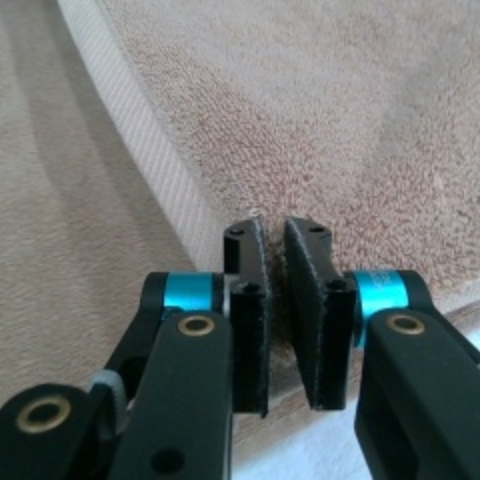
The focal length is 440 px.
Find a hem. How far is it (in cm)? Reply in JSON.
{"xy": [135, 129], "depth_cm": 18.1}
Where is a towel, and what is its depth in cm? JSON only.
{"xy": [423, 129], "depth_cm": 18.4}
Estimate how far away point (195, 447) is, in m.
0.05
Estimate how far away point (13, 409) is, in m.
0.06
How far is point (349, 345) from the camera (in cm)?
8.0
